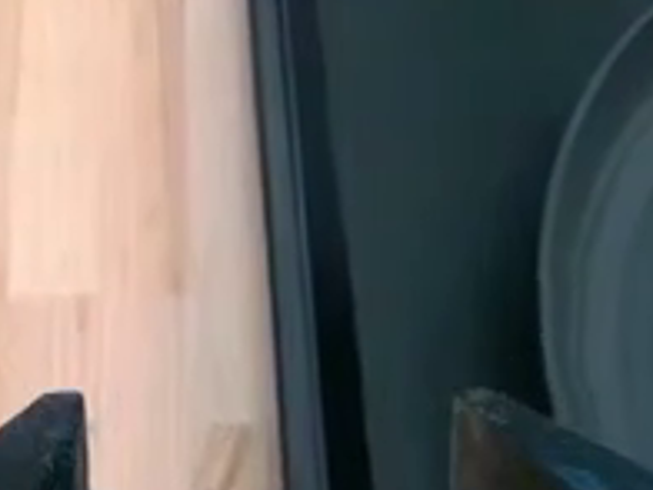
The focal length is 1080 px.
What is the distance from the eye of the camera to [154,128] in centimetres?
29.7

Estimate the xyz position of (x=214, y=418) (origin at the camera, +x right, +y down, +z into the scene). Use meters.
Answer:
(-0.029, 0.043, 0.266)

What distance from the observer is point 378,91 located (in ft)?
1.01

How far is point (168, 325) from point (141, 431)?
2.9 cm

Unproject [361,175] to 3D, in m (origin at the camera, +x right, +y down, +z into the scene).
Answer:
(0.008, -0.019, 0.296)

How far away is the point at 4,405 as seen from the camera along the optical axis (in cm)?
26.0

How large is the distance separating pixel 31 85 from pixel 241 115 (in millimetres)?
60

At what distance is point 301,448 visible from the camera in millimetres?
246

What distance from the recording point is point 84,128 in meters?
0.29

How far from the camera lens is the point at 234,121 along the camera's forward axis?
301 mm

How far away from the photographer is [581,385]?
9.92 inches

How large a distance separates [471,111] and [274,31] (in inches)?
2.36

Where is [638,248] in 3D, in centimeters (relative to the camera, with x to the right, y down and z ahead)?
(7.7, 0.1, 28.4)

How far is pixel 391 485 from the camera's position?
26.1 centimetres

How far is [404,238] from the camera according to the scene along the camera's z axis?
290 millimetres

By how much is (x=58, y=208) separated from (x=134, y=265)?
0.087 ft
